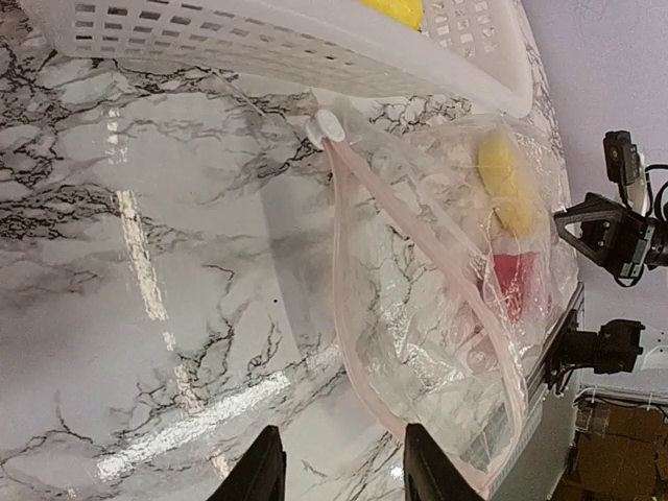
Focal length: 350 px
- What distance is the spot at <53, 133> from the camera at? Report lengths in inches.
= 4.3
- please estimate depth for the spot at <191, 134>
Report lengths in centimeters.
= 15.2
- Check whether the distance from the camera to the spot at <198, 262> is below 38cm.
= yes
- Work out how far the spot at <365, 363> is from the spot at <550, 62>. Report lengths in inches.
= 29.0
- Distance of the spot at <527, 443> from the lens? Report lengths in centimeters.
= 45.5
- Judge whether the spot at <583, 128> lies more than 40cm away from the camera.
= yes
